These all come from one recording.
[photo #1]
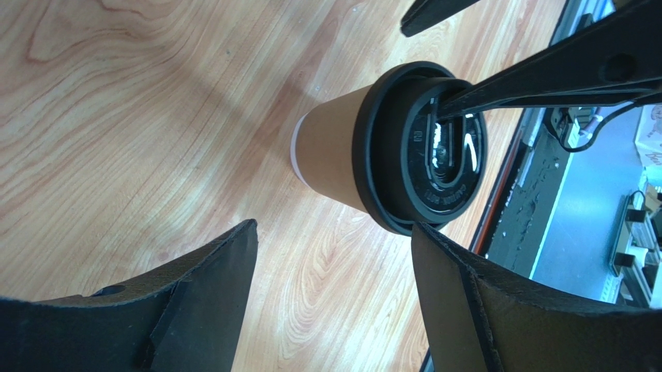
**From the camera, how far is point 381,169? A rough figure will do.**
15 cm.

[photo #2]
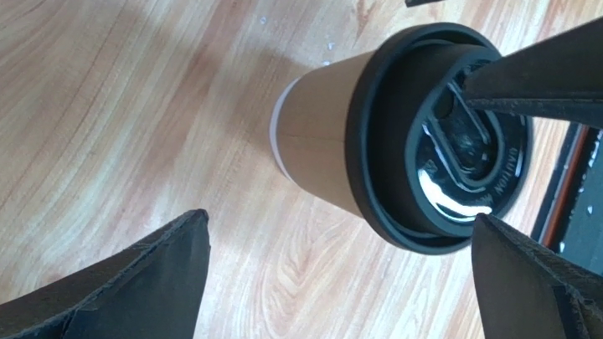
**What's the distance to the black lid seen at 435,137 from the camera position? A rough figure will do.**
18 cm.

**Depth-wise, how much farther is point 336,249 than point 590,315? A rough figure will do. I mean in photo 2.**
22 cm.

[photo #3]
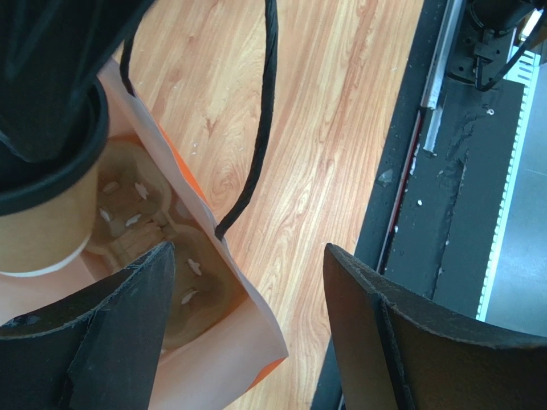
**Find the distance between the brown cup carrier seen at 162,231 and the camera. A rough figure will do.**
40 cm.

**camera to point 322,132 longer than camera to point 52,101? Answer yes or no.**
Yes.

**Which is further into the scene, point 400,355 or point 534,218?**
Point 534,218.

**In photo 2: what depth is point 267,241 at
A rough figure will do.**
27 cm.

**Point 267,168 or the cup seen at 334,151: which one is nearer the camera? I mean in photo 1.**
The cup seen at 334,151.

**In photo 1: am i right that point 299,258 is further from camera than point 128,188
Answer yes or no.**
Yes.

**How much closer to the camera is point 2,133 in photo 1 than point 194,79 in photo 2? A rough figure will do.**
10 cm.

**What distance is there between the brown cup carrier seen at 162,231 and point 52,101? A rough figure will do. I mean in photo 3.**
30 cm.

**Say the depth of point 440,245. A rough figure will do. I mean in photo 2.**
20 cm.

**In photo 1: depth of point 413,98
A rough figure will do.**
15 cm.

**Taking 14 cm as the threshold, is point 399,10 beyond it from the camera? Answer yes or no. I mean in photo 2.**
Yes.

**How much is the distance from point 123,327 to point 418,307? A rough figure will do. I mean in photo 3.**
7 cm.

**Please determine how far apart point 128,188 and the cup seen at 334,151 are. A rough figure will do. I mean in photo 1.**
11 cm.

